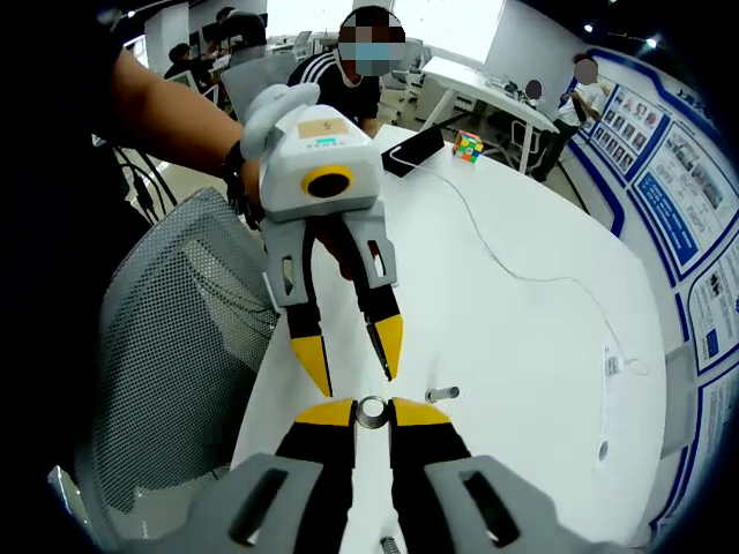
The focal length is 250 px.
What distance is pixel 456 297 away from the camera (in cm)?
31.7

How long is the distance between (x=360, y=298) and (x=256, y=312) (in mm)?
166

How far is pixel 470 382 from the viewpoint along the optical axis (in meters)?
0.26

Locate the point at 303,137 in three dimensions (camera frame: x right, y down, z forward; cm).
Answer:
(-3.4, -7.1, 9.9)

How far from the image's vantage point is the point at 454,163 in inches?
19.44

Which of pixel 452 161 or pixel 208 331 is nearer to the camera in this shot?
pixel 208 331

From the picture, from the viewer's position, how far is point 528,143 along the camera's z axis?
1.41 meters

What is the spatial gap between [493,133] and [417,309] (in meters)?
2.43

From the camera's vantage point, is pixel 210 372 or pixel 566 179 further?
pixel 566 179

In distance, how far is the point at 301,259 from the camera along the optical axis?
15.4cm

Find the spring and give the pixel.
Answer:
[370, 411]

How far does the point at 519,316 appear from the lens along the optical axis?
31.7cm

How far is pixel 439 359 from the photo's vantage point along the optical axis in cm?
27.3

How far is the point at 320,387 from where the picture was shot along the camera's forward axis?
0.488ft

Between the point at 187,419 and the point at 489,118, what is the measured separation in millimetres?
2750

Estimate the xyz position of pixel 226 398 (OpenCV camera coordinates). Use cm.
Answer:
(-17.7, 13.7, 23.1)

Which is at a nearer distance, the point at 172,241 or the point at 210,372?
the point at 172,241

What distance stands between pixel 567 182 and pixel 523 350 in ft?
11.36
